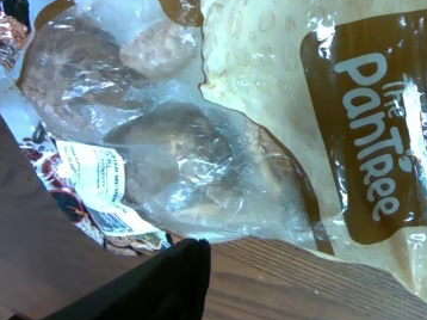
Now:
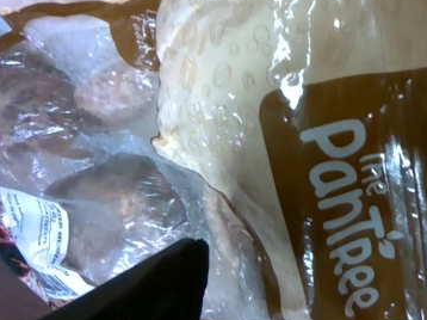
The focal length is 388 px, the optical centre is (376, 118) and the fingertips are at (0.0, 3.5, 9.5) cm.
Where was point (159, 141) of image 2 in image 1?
[207, 85]
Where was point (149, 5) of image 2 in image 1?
out of view
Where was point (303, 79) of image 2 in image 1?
[335, 20]
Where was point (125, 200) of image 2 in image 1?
[174, 143]
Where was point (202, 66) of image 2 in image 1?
[247, 15]
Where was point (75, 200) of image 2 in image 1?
[131, 144]
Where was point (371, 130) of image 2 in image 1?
[391, 62]
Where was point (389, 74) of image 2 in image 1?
[405, 14]
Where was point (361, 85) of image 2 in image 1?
[383, 24]
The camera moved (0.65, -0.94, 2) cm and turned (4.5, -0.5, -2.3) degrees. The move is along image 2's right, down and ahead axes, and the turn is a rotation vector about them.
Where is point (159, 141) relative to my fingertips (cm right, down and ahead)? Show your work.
Same point in image 1: (207, 85)
Lens distortion: small
Without the rotation = (207, 85) rotated by (-4.5, 0.5, 2.3) degrees = (213, 109)
Shift in x = 213 - 159 = 54 px
Pixels from centre = 213 - 376 = -163 px
Depth = (focal length * move right - pixels from centre * move ahead) / shift = (388 * 0.65 - (-163) * 2) / 54 = (252.2 - (-326)) / 54 = 578.2 / 54 = 10.7 cm
Right of the camera = (x - centre x) * depth / focal length = (159 - 376) * 10.7 / 388 = -6.0 cm
Down from the camera = (y - centre y) * depth / focal length = (141 - 118) * 10.7 / 388 = 0.6 cm
Offset = (right, down, depth) - fingertips = (-6.0, 0.6, 10.7) - (0.0, 3.5, 9.5) = (-6.0, -2.9, 1.2) cm
Would the fingertips close on that exact spot? no
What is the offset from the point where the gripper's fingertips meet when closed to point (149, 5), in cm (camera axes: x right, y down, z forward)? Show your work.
Same point in image 1: out of view, so can't triangulate
Depth by eye ~ 10.3 cm
Right of the camera = (x - centre x) * depth / focal length = (149 - 376) * 10.3 / 388 = -6.0 cm
Down from the camera = (y - centre y) * depth / focal length = (5 - 118) * 10.3 / 388 = -3.0 cm
Offset = (right, down, depth) - fingertips = (-6.0, -3.0, 10.3) - (0.0, 3.5, 9.5) = (-6.0, -6.5, 0.8) cm
Would the fingertips close on that exact spot? no
